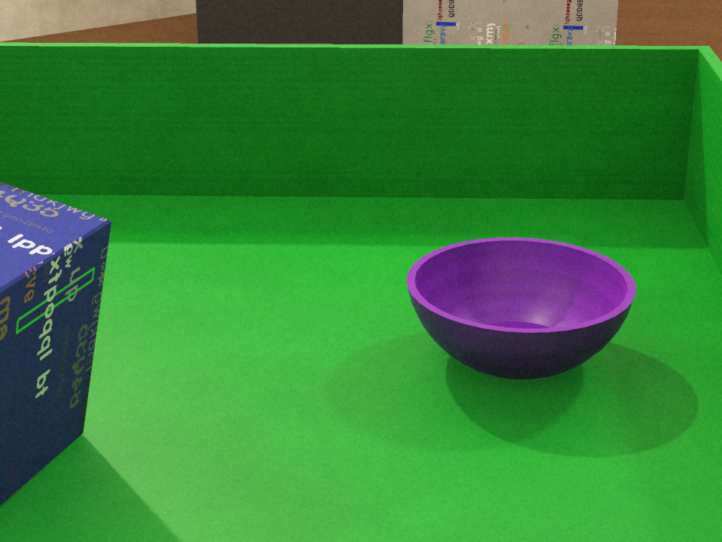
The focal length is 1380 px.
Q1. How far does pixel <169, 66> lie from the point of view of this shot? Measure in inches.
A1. 24.7 inches.

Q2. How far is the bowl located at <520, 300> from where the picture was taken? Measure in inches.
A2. 20.6 inches.

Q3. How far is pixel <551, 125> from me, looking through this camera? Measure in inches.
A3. 24.9 inches.

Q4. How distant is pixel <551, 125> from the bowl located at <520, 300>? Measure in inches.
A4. 5.4 inches.

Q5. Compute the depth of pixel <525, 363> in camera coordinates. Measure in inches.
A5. 18.3 inches.

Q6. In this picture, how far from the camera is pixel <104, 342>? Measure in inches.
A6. 20.2 inches.

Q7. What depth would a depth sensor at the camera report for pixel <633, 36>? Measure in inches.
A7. 142.2 inches.

